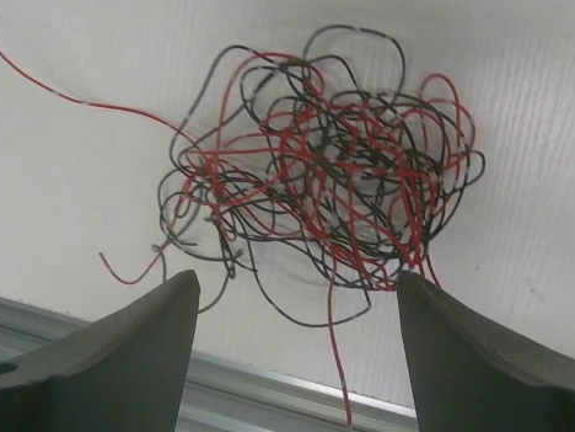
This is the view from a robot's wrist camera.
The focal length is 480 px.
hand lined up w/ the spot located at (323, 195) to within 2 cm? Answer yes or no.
No.

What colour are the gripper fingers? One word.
Black

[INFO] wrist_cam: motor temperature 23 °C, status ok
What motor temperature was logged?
23 °C

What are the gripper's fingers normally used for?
They are used for grasping and holding objects.

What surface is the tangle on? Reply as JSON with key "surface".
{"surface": "flat white surface"}

